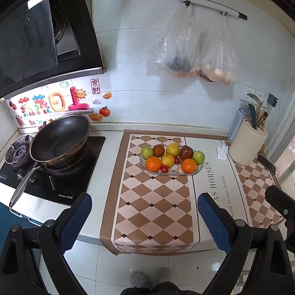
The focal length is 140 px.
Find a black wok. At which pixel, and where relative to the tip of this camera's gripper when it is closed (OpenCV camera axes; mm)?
(60,140), offset (-431, -78, 471)

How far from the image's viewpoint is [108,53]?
1.589 ft

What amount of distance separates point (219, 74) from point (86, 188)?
68.6 cm

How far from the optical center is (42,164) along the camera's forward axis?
1.354 ft

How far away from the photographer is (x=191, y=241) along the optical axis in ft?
1.195

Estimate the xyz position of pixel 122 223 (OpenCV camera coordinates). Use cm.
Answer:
(-8.4, 25.2, 41.1)

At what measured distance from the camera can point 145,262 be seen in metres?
0.843

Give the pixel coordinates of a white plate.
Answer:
[198,169]

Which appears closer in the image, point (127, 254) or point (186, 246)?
point (186, 246)

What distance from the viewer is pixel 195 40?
36.4 centimetres

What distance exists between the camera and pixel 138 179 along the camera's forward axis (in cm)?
54.3

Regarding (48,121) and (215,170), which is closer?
(215,170)

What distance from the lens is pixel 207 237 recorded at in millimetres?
368

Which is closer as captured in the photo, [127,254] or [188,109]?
[188,109]

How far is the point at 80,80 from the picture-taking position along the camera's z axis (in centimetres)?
57.0

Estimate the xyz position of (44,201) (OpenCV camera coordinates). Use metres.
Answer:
(-0.430, 0.221, 0.432)

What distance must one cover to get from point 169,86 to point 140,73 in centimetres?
14.4

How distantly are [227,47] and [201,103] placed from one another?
0.325 meters

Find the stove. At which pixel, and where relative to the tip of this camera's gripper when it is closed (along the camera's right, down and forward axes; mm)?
[52,175], offset (-436, 82, 398)

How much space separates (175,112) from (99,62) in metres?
0.439
